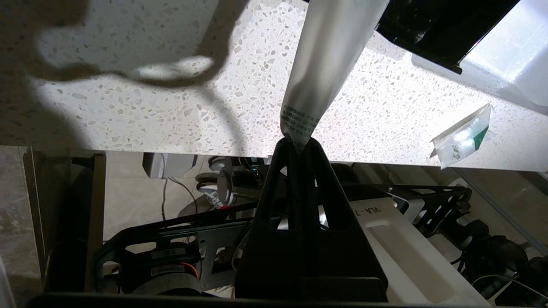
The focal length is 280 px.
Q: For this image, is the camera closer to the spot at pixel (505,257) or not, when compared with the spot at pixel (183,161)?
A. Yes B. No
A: A
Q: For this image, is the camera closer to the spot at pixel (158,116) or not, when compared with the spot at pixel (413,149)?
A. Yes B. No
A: A
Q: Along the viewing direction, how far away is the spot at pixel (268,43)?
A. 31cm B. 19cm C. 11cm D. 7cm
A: B
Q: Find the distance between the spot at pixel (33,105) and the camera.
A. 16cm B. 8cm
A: A
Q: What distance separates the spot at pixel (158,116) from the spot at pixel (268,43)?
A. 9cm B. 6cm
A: A
